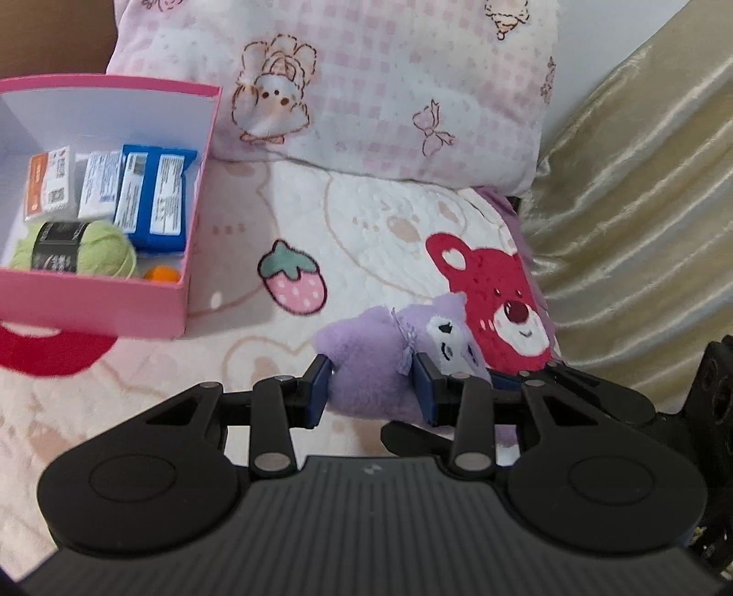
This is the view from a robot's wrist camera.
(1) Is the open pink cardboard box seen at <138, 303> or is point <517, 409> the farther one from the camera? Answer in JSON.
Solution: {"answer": "open pink cardboard box seen at <138, 303>"}
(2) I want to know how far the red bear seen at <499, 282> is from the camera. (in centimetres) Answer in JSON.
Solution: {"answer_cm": 46.3}
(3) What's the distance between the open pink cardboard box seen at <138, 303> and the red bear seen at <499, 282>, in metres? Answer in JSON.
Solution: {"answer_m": 0.433}
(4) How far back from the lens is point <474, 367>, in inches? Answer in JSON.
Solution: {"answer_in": 6.7}
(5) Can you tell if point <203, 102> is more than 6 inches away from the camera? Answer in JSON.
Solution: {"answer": true}
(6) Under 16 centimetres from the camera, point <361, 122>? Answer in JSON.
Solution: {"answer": false}
